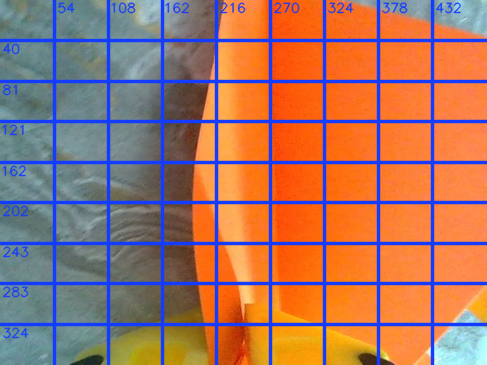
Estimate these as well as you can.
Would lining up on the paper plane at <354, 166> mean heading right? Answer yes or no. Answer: Yes.
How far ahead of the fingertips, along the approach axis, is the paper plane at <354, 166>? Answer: That'd be 2.4 cm.
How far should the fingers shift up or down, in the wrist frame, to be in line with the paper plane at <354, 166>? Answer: Just 3.9 cm up.
